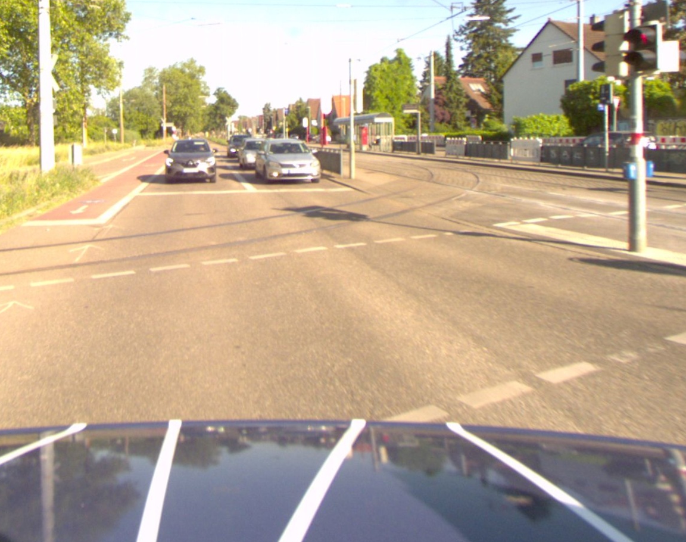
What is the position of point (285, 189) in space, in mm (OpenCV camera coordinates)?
(-1752, -2376, 16550)

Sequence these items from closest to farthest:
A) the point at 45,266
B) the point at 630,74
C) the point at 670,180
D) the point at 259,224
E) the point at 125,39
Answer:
the point at 45,266
the point at 630,74
the point at 259,224
the point at 670,180
the point at 125,39

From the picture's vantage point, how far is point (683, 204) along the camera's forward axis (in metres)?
14.7

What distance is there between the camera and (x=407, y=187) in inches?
680

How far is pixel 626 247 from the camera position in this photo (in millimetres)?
9029

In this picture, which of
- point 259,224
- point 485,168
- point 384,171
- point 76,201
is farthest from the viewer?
point 485,168

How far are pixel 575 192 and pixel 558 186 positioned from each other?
1.75 m

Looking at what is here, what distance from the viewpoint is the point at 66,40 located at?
34.2 m

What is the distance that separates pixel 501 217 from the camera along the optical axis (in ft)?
38.4

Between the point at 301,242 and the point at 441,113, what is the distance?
238ft

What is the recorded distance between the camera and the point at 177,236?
911 cm

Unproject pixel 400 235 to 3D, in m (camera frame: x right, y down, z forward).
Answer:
(0.83, -0.61, 9.66)

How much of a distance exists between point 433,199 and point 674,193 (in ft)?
20.5

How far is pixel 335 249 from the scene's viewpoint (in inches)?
327

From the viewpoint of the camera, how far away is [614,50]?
7.75m

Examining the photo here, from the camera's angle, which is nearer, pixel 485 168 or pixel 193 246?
pixel 193 246

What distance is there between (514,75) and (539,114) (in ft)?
14.7

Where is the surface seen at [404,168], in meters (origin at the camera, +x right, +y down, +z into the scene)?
(2.51, -4.57, 25.73)

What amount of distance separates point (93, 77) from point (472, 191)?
31.0 meters

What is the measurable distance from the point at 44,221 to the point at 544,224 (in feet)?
30.8

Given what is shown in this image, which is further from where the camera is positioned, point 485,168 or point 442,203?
point 485,168

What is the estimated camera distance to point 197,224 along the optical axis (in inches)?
407
